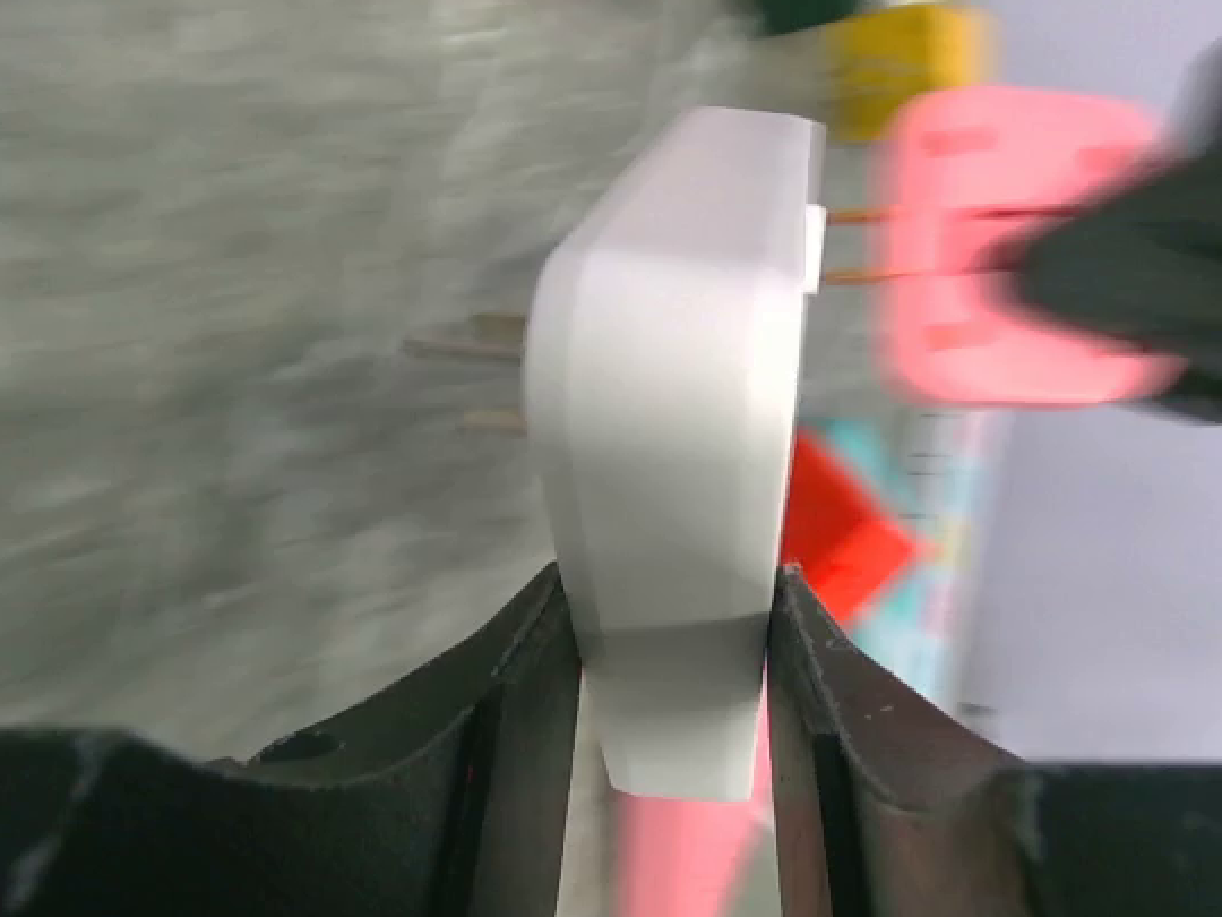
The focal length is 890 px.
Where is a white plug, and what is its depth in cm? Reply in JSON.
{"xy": [664, 329], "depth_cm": 9.9}
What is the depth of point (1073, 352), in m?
0.181
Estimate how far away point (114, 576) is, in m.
0.189
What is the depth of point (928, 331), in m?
0.177
